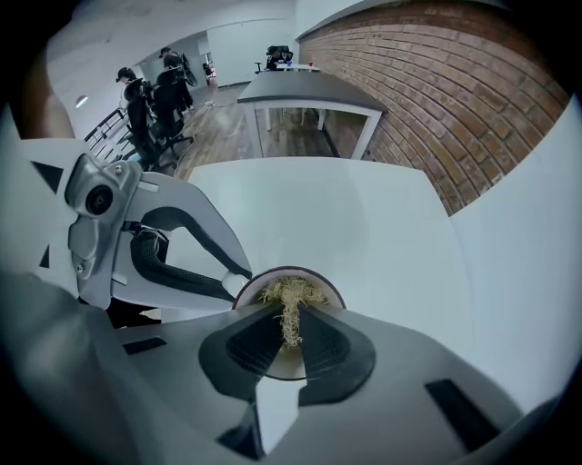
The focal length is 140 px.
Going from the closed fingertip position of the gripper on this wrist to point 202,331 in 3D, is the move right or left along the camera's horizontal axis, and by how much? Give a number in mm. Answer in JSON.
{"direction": "left", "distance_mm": 35}

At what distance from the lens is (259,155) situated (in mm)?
806

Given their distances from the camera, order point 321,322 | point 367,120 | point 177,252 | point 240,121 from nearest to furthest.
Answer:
point 321,322 → point 177,252 → point 367,120 → point 240,121

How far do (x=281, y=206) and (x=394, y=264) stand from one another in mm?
203

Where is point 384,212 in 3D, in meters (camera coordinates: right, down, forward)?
(0.163, -0.039, 0.221)

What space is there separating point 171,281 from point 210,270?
0.314ft

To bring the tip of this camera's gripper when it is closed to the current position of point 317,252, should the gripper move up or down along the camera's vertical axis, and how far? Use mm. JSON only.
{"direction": "up", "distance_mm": 27}

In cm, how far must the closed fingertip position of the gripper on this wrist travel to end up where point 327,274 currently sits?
9.1

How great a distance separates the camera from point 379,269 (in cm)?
18.3

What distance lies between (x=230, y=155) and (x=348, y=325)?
158.3cm

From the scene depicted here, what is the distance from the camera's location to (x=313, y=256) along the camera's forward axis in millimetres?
189

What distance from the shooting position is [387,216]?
0.218m

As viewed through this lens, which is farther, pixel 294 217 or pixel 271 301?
pixel 294 217

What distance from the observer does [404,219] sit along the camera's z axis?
0.217 metres

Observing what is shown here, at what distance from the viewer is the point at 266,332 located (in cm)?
8.1

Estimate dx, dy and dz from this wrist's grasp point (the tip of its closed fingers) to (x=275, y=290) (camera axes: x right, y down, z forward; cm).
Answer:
(-0.9, -0.5, 0.3)

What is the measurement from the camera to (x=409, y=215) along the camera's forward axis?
0.724 ft

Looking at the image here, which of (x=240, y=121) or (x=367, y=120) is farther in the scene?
(x=240, y=121)

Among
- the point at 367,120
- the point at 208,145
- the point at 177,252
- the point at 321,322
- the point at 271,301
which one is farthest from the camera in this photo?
the point at 208,145

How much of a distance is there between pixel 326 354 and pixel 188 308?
4.23 inches

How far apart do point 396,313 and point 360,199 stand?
0.645 feet

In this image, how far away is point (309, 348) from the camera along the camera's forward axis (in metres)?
0.087

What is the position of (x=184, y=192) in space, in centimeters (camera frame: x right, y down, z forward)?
(-8.2, -3.0, 8.4)

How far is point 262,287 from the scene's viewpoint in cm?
11.0

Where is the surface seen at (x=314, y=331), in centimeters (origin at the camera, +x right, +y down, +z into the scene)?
(1.4, 6.6, 8.1)

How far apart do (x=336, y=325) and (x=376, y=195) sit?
0.249m

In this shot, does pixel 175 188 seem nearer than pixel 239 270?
Yes
